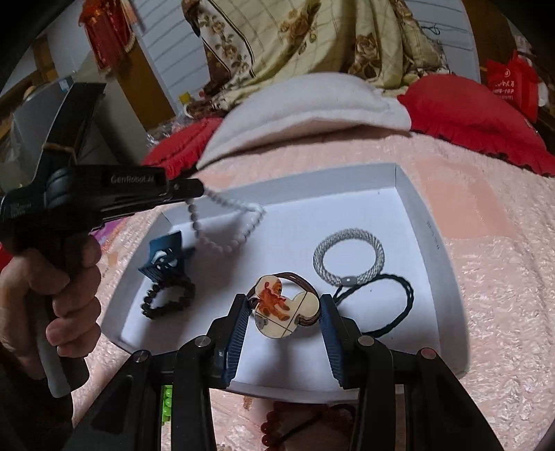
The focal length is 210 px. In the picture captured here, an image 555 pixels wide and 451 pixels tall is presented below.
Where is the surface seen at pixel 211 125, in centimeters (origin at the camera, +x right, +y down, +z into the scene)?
(-17.4, -31.1, 46.9)

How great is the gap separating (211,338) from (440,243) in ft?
0.499

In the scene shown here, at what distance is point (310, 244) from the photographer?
0.644ft

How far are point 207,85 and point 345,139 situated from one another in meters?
0.863

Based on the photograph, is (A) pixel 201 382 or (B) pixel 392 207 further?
(B) pixel 392 207

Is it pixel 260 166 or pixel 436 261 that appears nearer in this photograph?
pixel 436 261

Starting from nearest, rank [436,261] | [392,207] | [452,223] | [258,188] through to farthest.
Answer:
[436,261], [452,223], [392,207], [258,188]

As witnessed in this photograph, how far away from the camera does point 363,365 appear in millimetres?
67

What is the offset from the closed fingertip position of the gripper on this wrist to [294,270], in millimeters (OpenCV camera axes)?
(12, -16, 54)

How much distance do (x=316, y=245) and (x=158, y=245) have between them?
192mm

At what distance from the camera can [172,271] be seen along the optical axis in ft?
0.736

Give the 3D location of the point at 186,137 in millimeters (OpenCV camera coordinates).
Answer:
(-236, -276, 454)

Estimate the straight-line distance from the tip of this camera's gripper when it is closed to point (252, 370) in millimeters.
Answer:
58

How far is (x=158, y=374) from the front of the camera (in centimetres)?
6.3

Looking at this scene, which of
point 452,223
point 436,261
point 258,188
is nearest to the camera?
point 436,261

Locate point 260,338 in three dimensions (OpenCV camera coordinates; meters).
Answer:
(-0.014, 0.069, 0.152)

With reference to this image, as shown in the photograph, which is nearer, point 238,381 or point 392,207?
point 238,381

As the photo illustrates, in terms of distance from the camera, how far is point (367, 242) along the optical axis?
0.176 meters

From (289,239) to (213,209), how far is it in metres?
0.129

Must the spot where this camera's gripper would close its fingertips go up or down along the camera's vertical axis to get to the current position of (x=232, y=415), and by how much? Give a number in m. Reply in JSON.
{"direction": "down", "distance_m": 0.085}

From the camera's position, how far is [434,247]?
0.128 m

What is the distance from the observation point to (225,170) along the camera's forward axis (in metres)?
0.383

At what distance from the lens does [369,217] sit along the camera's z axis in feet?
0.637

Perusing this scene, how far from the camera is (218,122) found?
0.498 m

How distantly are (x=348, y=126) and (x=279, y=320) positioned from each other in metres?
0.328

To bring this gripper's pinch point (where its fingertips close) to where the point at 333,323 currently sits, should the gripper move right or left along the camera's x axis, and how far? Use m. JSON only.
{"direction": "right", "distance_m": 0.023}

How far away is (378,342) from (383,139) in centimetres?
31.8
